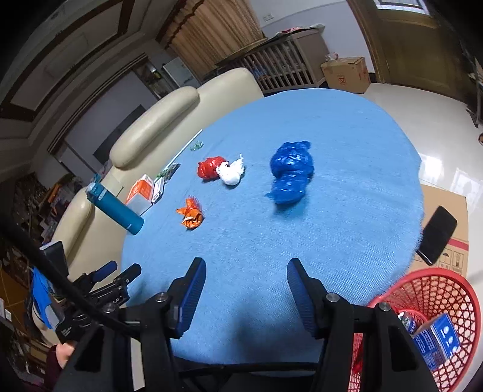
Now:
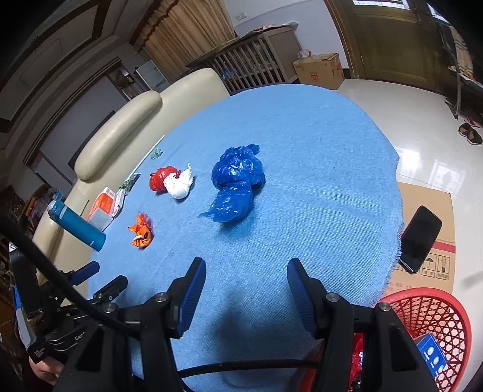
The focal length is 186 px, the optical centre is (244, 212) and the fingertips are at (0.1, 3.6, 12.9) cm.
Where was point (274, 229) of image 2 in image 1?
[324, 211]
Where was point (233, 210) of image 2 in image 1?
[298, 190]
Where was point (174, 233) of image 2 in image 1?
[228, 215]
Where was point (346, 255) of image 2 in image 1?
[381, 232]
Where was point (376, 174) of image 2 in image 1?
[403, 171]
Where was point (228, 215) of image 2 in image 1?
[294, 194]
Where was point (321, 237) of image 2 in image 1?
[362, 217]
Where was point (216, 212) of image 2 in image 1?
[280, 193]
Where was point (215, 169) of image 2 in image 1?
[274, 159]
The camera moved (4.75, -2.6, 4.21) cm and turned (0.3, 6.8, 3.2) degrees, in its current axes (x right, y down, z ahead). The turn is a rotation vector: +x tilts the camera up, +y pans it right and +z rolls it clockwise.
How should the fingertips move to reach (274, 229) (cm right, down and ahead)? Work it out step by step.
In image 1: (324, 211)
Lens distortion: too large to triangulate
Depth ≈ 21.7 cm
Right of the camera = (x - centre x) · depth / focal length = (274 - 244) · 21.7 / 186 = 3.5 cm
Down from the camera = (y - centre y) · depth / focal length = (229 - 212) · 21.7 / 186 = 2.0 cm
From the fingertips = (right, down, depth) - fingertips = (3.5, 2.0, 21.7) - (0.1, 3.6, 12.9) = (3.4, -1.6, 8.8) cm
Is that point where the fingertips would close? no
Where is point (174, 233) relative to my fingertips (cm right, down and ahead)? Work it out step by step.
In image 1: (228, 215)
Lens distortion: too large to triangulate
Depth ≈ 30.2 cm
Right of the camera ≈ -12.0 cm
Down from the camera ≈ 3.7 cm
From the fingertips = (right, down, depth) - fingertips = (-12.0, 3.7, 30.2) - (0.1, 3.6, 12.9) = (-12.1, 0.1, 17.3) cm
Is that point where the fingertips would close? no
